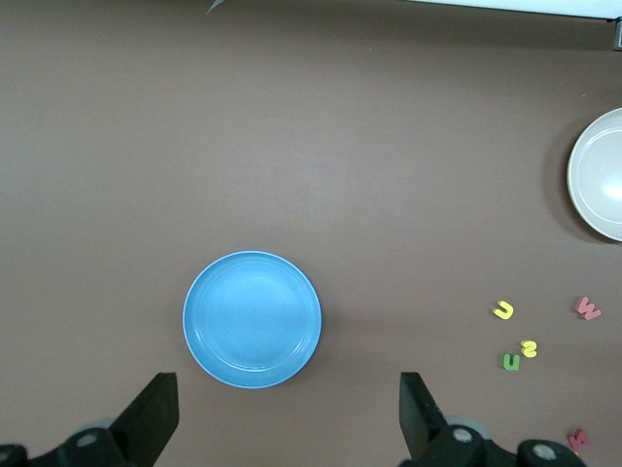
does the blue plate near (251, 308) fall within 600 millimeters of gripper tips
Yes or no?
yes
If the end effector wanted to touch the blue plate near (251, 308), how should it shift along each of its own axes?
83 millimeters left / 77 millimeters down / 387 millimeters forward
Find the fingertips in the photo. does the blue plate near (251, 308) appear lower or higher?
higher
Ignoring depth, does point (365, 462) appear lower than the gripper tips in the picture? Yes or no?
yes
